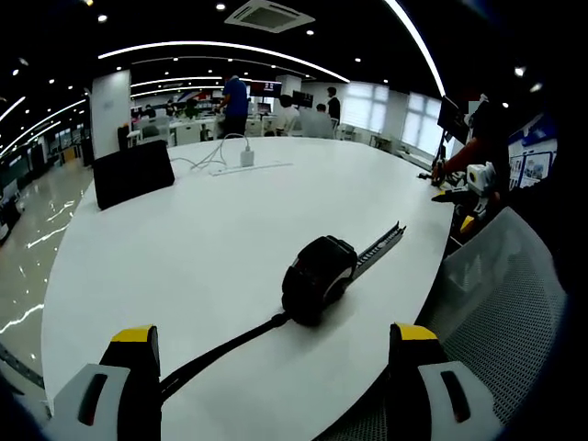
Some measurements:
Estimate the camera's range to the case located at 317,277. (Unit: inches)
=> Approximately 6.6 inches.
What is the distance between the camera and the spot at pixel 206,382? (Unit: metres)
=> Its depth is about 0.129 metres.
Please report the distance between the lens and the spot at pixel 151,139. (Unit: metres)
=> Estimated at 2.156 metres.
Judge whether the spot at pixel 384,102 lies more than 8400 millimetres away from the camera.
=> No.
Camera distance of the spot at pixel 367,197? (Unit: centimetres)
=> I'd say 52.8 centimetres.
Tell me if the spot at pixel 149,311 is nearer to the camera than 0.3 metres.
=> Yes.
